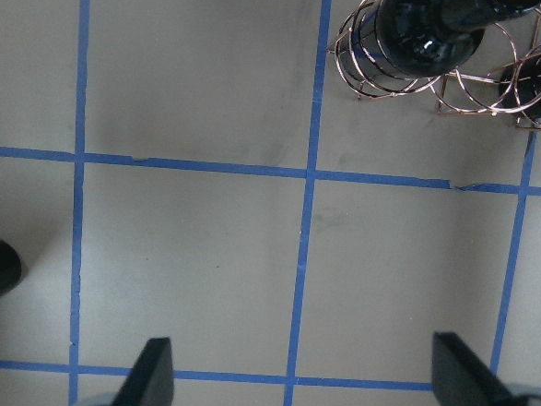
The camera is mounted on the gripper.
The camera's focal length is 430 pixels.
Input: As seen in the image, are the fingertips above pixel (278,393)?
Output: Yes.
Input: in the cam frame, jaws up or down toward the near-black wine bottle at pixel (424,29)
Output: Up.
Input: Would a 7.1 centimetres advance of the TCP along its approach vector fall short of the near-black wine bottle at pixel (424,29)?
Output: Yes.
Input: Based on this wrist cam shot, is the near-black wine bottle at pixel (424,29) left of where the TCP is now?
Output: No.
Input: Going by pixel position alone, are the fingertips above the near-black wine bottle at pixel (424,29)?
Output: No.
